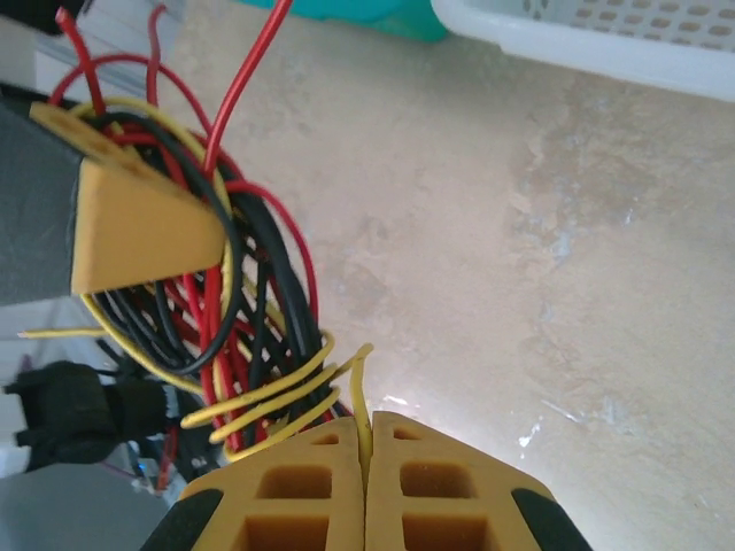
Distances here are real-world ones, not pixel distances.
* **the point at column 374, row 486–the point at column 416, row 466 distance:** 10 millimetres.
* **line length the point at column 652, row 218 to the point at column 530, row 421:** 151 millimetres.
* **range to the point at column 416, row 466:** 72 millimetres.
